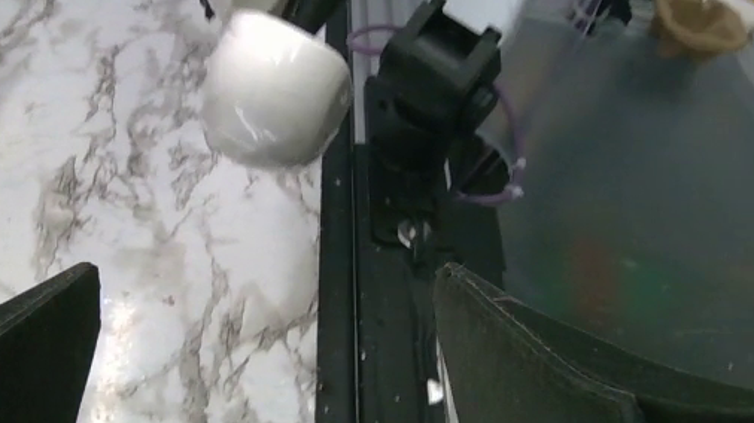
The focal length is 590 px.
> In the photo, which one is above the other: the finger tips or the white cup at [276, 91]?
The white cup at [276, 91].
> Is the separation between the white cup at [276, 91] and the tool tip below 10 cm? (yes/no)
Yes.
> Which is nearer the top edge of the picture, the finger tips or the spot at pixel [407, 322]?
The finger tips.
